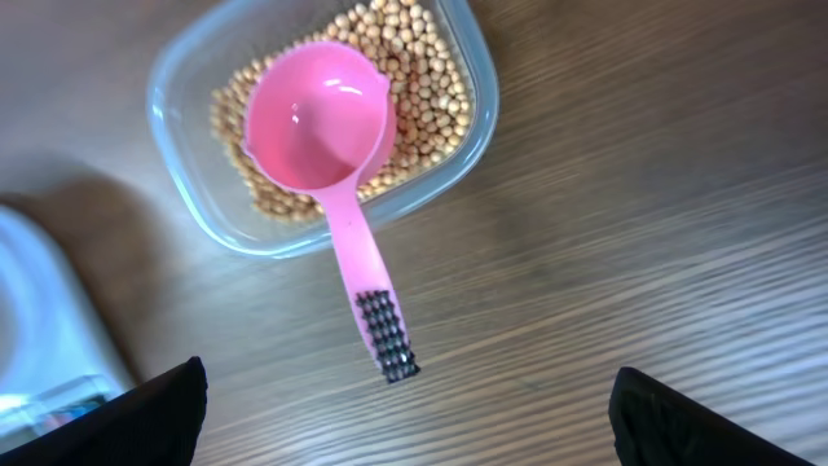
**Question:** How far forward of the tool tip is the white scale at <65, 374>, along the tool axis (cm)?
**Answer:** Estimated 15.9 cm.

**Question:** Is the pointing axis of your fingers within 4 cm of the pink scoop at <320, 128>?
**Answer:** Nope

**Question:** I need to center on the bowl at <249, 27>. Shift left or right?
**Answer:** Left for the bowl at <249, 27>.

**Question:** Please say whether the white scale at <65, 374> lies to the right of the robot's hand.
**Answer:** Nope

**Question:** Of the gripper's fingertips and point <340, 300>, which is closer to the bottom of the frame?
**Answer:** The gripper's fingertips are closer to the bottom edge than point <340, 300>.

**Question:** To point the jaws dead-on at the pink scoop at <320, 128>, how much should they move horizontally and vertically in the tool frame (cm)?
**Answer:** Move the gripper 4.8 cm to the left and 2.9 cm up.

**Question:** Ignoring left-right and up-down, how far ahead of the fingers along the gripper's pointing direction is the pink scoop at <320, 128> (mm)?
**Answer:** Approx. 150 mm.

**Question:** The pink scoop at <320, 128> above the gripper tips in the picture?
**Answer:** Yep.

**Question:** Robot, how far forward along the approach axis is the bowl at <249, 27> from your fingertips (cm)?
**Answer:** About 14.9 cm, forward only.

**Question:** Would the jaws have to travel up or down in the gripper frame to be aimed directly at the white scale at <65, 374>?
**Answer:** It's down in the gripper's frame.

